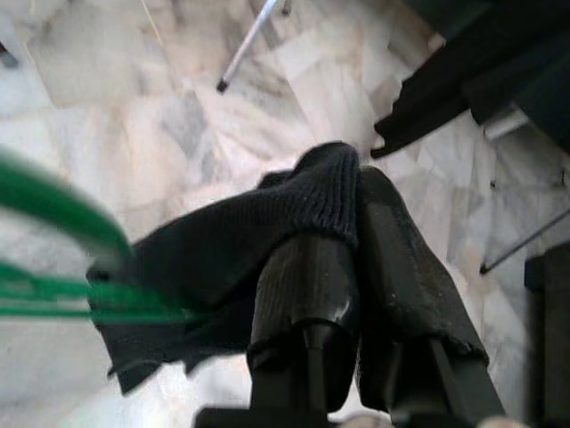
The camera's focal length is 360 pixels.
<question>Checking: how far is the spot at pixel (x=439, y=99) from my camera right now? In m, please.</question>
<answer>approx. 0.932 m</answer>
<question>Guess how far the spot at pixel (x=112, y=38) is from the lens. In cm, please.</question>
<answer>approx. 91.6 cm</answer>
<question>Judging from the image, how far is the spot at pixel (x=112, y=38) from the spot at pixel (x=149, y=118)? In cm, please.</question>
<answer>approx. 23.3 cm</answer>
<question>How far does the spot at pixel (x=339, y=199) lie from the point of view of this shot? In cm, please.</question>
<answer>approx. 6.8 cm</answer>
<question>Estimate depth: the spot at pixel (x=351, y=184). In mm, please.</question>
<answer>approx. 74 mm</answer>
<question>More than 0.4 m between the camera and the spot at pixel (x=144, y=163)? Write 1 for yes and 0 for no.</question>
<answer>1</answer>
